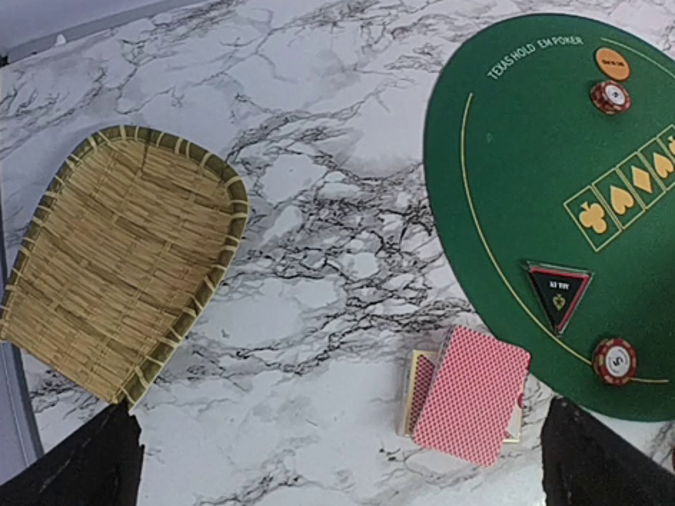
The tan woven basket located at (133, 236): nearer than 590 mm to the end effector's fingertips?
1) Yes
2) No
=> 1)
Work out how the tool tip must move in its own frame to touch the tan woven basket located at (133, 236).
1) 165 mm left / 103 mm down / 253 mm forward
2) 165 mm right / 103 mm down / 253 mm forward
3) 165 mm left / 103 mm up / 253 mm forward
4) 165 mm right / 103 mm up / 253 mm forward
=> 1)
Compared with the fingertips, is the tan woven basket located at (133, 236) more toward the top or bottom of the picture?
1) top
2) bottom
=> 1)
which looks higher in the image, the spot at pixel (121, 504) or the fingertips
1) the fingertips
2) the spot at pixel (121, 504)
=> 1)
